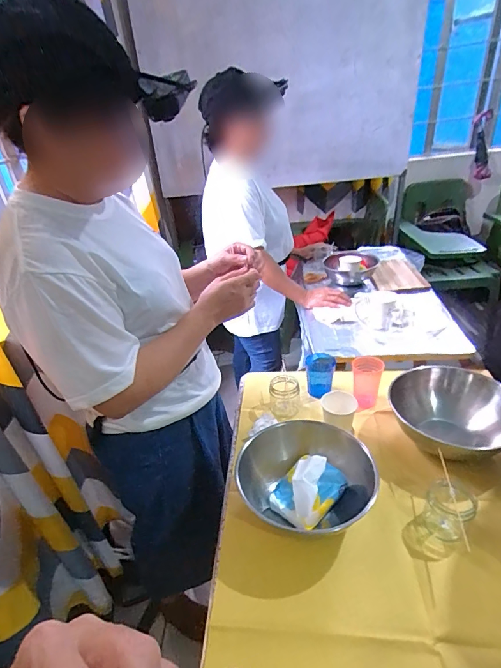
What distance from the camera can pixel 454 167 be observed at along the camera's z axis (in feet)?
7.547

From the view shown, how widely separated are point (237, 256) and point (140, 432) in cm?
38.7

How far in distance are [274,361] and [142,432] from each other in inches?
35.45

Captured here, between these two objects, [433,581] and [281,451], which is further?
[281,451]

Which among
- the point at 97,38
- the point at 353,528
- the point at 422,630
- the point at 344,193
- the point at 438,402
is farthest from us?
the point at 344,193

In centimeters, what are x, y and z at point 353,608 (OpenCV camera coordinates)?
(14.7, 39.4, 54.9)

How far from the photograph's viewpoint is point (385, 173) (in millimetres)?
1971

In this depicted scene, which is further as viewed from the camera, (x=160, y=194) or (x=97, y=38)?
(x=160, y=194)

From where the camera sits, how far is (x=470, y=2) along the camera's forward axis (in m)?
2.092

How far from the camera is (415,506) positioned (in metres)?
0.690

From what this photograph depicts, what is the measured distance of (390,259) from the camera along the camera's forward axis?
1517 mm

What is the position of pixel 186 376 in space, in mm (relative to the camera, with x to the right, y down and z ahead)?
(-126, 85, 759)

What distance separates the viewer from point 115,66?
0.545m

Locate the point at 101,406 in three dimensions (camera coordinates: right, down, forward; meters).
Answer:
(-0.240, 0.117, 0.612)

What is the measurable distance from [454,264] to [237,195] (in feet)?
3.759

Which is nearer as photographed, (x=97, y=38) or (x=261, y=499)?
(x=97, y=38)

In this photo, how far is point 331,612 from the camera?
547 mm

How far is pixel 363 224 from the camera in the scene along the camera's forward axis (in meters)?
2.285

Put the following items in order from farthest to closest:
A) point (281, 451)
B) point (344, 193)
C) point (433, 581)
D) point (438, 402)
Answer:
point (344, 193) → point (438, 402) → point (281, 451) → point (433, 581)

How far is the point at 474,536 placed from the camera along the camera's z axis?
0.636 metres

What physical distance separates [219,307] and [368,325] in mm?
590

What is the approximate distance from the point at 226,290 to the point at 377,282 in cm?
84.0

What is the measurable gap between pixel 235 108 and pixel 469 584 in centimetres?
132.4
